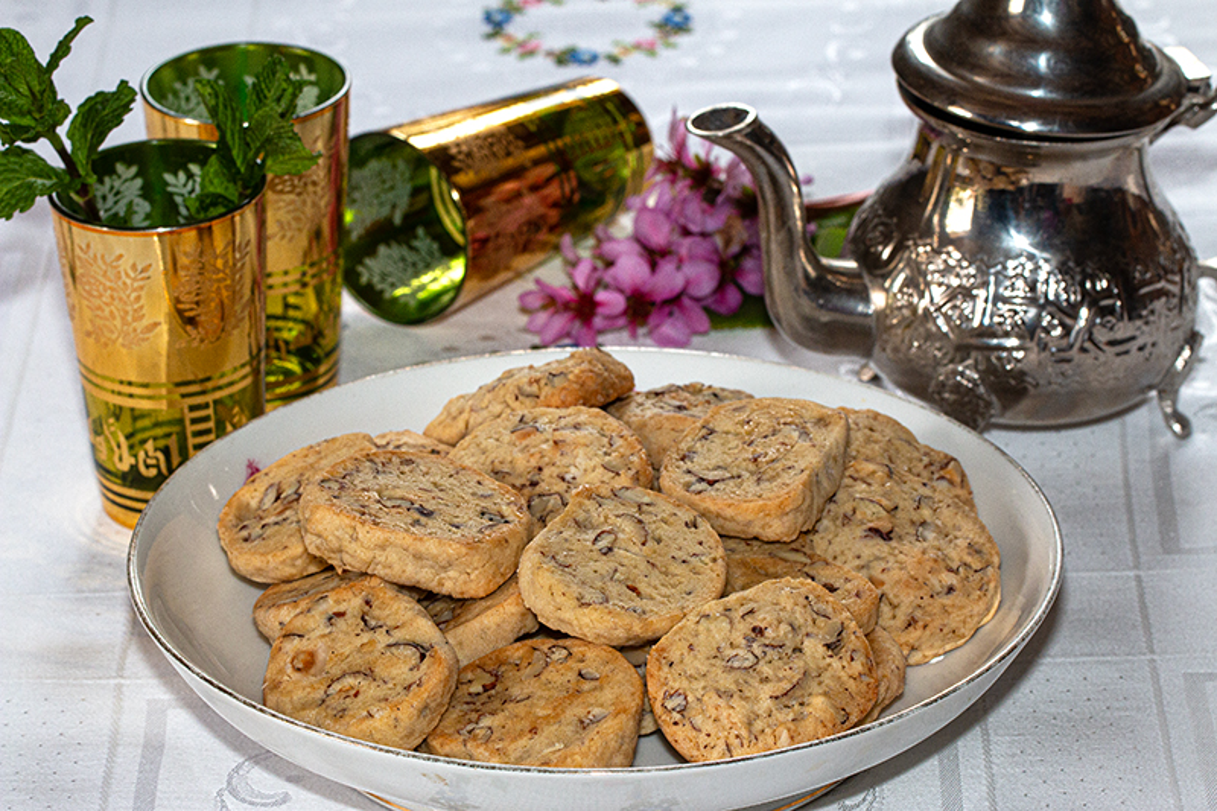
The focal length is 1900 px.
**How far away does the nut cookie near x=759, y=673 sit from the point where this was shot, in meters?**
Depth: 0.409 meters.

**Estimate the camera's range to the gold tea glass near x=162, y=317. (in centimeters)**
49.6 centimeters.

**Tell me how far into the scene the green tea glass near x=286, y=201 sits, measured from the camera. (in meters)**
Maybe 0.557 meters.

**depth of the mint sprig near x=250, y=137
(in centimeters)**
Around 49.9 centimeters.

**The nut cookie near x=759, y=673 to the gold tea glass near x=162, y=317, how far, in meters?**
It comes to 0.191 meters.

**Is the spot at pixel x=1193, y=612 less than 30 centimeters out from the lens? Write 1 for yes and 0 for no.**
0

